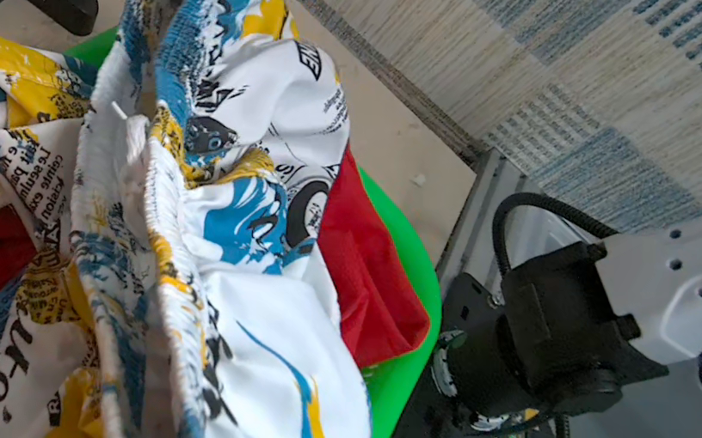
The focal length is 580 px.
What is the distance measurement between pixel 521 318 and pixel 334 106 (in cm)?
22.5

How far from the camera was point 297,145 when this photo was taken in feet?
0.755

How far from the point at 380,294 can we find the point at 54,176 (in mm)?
202

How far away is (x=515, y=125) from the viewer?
70.7 centimetres

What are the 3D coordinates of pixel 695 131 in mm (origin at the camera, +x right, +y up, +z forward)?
(308, 81, 669)

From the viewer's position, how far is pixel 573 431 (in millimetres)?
546

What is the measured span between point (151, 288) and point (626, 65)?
62.6 centimetres

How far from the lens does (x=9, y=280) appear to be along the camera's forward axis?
0.803 ft

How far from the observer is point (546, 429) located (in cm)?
49.2

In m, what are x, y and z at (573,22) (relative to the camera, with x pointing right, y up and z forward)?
(0.201, 0.180, 0.639)

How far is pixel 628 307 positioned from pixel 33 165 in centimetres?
32.9

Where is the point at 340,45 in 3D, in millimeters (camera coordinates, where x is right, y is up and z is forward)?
(-16, 175, 637)

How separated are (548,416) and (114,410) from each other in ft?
1.302

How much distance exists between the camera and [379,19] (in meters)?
0.678

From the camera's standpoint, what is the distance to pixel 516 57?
0.667 metres

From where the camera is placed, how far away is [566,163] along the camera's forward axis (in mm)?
716

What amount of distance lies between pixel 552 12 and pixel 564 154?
0.483 feet

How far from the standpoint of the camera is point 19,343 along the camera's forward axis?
0.190 m
